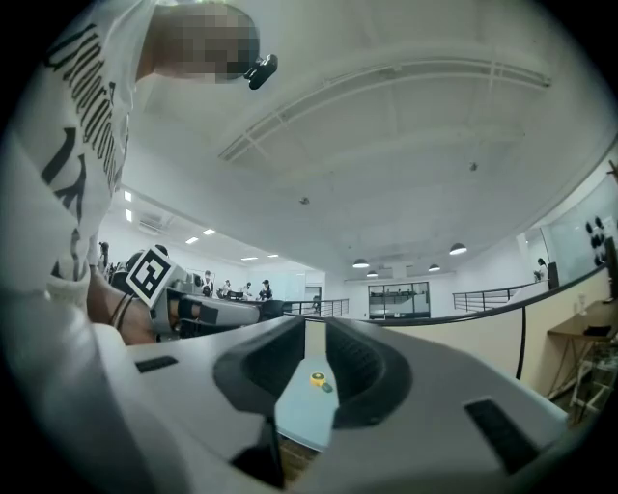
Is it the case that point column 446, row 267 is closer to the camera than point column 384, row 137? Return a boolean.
false
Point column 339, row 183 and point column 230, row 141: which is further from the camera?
point column 339, row 183
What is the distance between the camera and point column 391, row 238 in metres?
approximately 5.30 metres
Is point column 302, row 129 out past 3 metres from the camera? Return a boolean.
false
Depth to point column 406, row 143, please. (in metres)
approximately 2.02 metres
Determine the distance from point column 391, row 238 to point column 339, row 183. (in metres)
approximately 3.43 metres
